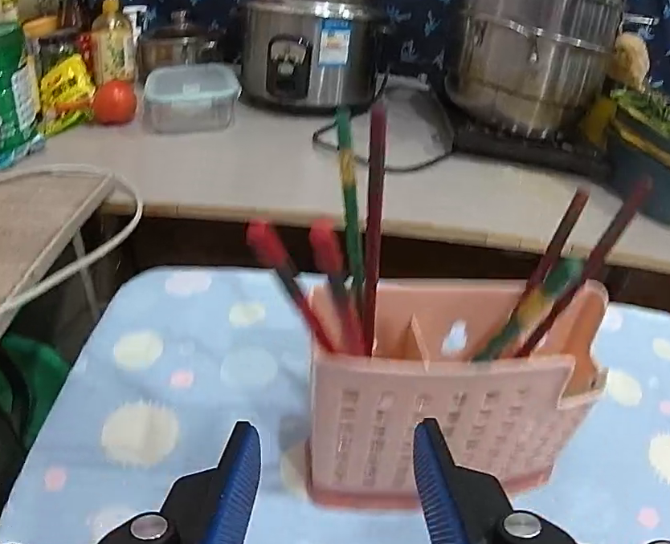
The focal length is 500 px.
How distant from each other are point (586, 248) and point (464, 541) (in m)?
0.578

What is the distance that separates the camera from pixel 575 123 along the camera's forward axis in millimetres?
719

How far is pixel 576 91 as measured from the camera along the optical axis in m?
0.665

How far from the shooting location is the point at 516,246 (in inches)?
22.19

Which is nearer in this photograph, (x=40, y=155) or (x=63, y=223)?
(x=63, y=223)

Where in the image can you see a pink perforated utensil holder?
(439,409)

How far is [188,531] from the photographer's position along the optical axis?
0.073 meters

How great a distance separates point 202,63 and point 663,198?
85.2 cm

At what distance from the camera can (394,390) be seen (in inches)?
9.36

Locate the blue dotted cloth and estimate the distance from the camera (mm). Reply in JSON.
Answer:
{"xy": [141, 489], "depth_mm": 305}

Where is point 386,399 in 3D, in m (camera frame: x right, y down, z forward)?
(0.026, 0.064, 0.244)

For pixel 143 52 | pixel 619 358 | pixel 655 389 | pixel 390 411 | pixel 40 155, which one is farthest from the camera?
pixel 143 52

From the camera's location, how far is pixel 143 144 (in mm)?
682

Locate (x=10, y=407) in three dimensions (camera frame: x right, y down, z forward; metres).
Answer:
(-0.429, 0.171, 0.530)

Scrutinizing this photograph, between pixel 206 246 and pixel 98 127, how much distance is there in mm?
318

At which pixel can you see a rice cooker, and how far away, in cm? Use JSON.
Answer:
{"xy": [309, 41], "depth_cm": 70.9}

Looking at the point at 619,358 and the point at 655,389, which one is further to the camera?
the point at 619,358

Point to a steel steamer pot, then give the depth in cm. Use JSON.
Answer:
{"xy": [535, 31], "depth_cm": 60.1}

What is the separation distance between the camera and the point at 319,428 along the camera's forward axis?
266 millimetres

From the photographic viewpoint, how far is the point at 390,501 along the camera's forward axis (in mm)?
305

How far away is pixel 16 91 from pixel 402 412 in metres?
0.675

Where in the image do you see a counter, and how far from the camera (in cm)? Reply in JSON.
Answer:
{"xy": [254, 168], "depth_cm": 63.2}
